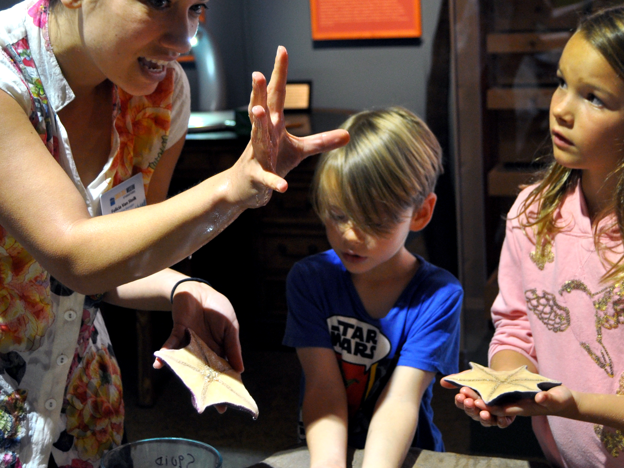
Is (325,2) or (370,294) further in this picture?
(325,2)

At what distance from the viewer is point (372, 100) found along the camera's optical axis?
151 inches

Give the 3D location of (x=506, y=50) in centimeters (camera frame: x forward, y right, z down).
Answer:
(237, 53, -50)

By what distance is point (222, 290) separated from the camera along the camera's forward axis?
3413 millimetres

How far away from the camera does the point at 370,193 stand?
1493 millimetres

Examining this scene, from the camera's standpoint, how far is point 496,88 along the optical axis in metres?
2.41

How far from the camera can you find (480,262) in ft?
8.30

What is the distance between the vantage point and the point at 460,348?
8.03 feet

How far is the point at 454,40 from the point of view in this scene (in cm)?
241

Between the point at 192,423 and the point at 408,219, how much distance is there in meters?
1.71

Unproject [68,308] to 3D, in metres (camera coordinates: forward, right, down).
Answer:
(1.30, -0.36, 0.11)

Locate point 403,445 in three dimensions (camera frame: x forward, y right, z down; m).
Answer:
(1.38, 0.14, 0.33)

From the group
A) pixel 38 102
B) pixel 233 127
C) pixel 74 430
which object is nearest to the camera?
pixel 38 102

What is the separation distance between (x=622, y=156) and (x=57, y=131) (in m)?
0.83

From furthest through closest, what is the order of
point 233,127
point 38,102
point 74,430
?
point 233,127 → point 74,430 → point 38,102

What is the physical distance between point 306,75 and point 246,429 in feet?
5.49

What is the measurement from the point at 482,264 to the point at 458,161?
0.31 meters

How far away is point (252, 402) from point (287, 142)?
36 cm

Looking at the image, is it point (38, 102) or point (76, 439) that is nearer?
point (38, 102)

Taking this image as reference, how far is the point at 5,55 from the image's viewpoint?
1.18 meters

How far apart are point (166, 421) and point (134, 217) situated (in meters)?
2.13

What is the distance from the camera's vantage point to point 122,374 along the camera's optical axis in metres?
3.51

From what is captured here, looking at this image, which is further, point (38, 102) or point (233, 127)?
point (233, 127)
